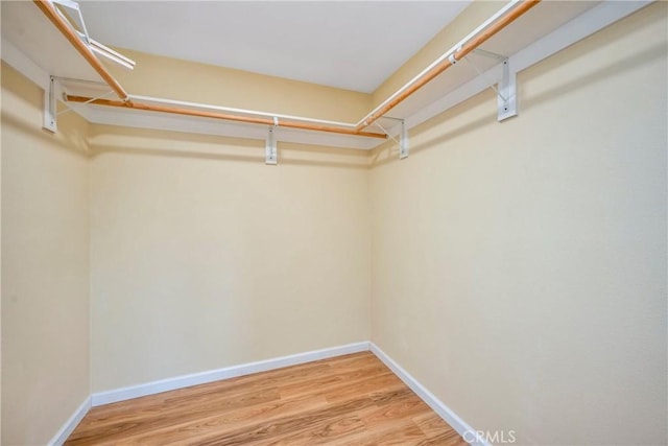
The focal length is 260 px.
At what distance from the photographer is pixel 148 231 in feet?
6.07

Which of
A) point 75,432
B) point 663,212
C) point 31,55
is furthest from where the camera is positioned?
point 75,432

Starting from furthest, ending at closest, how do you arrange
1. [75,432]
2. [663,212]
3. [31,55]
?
[75,432]
[31,55]
[663,212]

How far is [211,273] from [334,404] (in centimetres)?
129

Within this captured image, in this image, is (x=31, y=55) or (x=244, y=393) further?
(x=244, y=393)

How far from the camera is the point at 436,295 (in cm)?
170

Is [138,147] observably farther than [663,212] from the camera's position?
Yes

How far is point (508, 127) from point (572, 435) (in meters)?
1.32

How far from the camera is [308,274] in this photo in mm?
2297

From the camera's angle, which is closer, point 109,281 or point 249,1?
point 249,1

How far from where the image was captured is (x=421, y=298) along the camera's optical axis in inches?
72.6

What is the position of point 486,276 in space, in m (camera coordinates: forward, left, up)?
(1.37, -0.80, -0.28)

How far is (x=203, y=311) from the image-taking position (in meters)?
1.98

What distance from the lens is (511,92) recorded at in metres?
1.23

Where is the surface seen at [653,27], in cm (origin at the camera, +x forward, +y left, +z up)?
(82, -101, 62)

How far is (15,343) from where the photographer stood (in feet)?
3.76

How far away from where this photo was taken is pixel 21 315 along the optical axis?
118 centimetres

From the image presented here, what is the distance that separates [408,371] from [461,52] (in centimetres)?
206

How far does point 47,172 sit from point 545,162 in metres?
2.40

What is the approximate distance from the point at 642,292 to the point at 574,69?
85 centimetres

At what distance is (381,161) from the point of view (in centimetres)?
231

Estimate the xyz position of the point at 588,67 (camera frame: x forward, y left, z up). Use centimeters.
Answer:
(97, -95, 58)

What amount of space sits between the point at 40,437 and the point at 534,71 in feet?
9.58
